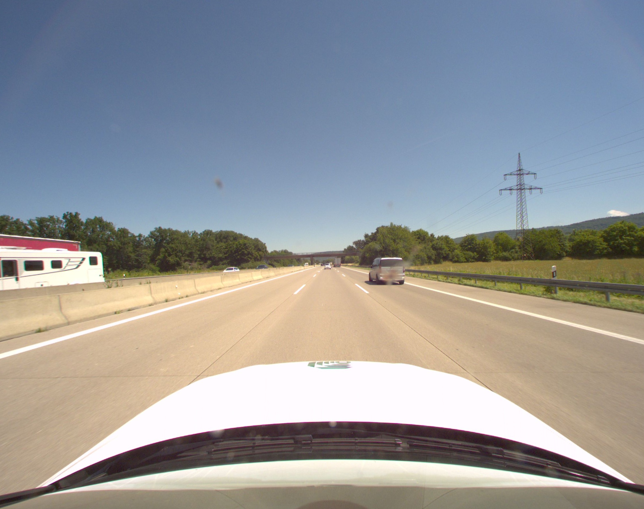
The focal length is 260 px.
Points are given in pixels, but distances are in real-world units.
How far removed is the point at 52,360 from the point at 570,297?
1472 cm

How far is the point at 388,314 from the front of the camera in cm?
756

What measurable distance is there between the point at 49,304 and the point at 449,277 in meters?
22.1

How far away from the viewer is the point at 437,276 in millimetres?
26442

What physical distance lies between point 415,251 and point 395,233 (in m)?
9.29

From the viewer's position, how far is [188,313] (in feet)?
28.1

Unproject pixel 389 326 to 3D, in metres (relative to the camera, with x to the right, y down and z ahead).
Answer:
(1.61, 1.69, 6.21)

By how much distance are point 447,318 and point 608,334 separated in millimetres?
2968

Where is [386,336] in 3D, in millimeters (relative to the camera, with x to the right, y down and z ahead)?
(1320, 1642, 5301)

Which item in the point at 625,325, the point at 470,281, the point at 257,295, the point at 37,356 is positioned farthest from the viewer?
the point at 470,281

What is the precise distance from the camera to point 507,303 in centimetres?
927

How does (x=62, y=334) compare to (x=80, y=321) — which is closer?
(x=62, y=334)

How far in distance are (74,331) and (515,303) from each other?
1303 centimetres

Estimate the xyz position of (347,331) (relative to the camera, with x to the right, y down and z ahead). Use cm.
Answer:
(58, 169, 586)

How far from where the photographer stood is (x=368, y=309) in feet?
28.2

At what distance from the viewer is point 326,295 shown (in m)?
12.4

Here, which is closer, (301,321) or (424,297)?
(301,321)

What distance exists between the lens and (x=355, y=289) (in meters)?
15.0

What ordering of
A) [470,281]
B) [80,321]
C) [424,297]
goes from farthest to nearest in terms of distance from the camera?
[470,281] > [424,297] > [80,321]

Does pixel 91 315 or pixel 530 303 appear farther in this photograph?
pixel 530 303

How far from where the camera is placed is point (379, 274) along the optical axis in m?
17.7

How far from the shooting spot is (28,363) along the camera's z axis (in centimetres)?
424

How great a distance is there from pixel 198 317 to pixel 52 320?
3.36 meters
